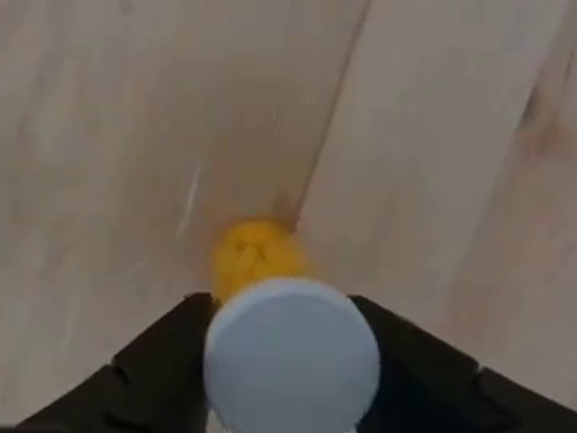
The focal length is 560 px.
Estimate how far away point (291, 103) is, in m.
0.143
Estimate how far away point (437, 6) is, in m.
0.142
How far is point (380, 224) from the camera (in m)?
0.153
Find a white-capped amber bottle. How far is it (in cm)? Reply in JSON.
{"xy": [292, 363], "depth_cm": 8.0}
